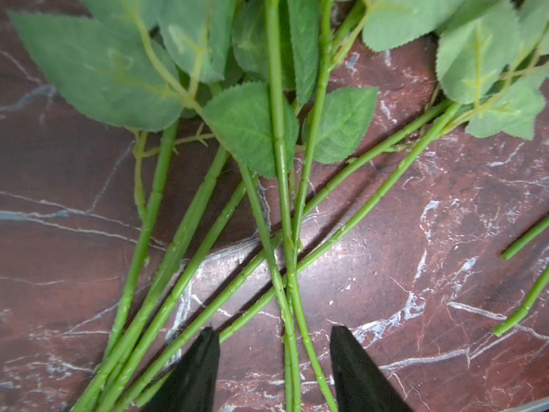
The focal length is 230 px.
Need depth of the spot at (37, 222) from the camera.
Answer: 11.2 cm from the camera.
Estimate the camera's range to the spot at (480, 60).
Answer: About 11.7 cm from the camera.
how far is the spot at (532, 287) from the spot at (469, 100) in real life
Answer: About 16.4 cm.
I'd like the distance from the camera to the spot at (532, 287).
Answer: About 18.5 cm.
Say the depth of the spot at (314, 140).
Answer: Close to 11.8 cm.
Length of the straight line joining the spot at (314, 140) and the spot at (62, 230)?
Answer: Estimated: 13.3 cm.
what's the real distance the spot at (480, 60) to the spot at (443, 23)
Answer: I get 2.6 cm.
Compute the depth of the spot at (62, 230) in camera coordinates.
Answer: About 11.5 cm from the camera.
